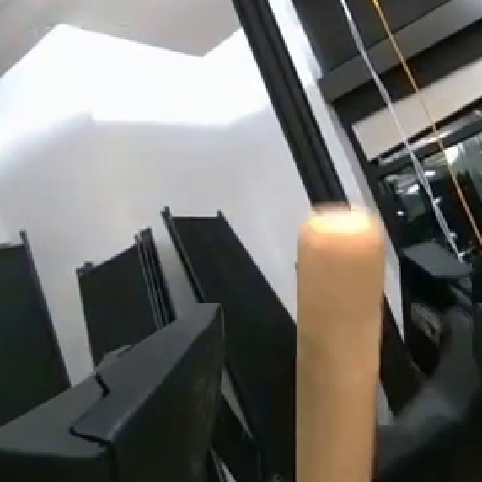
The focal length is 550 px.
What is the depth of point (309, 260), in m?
0.103
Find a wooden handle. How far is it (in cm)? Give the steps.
Position in the image: (342, 251)
Endpoints: (297, 370), (378, 372)
Size in the image = √((378 − 297)² + (372 − 370)²) = 81 px
Physical size ≈ 1.6 cm
Depth = focal length × physical size / size in the image = 550 × 1.6 / 81 = 10.9 cm
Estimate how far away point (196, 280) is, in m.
2.882
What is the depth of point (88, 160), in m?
2.864
